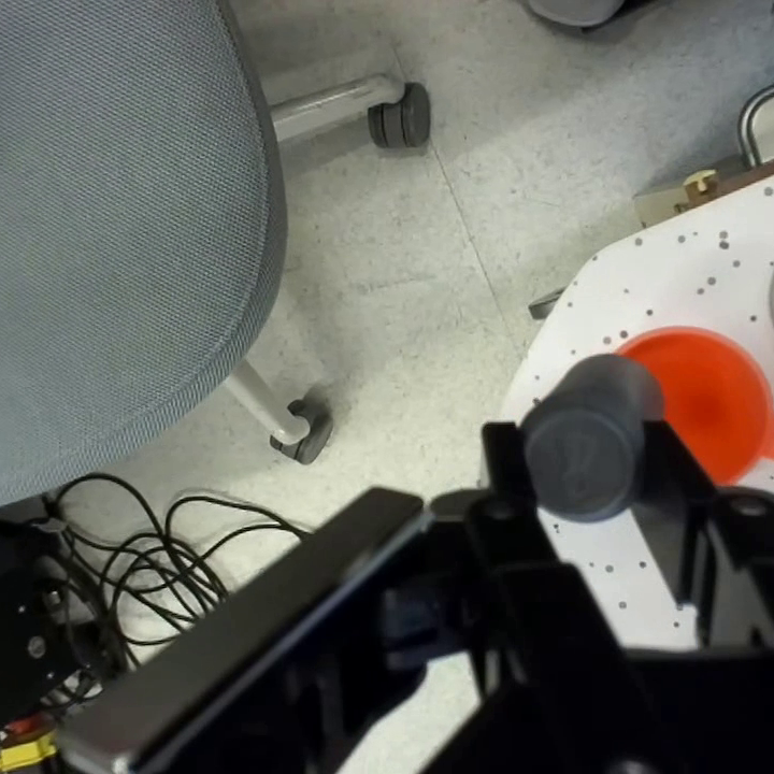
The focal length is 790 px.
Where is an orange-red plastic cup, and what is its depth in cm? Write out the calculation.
Location: (734, 431)
Edges: (659, 330), (764, 457)
Apparent size = sqrt((764 - 659)**2 + (457 - 330)**2) = 165 px
True size ~ 5.5 cm
Distance from the camera = focal length * true size / apparent size = 790 * 5.5 / 165 = 26.3 cm
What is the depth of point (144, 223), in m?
0.438
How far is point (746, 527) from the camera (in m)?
0.119
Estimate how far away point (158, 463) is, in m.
1.014
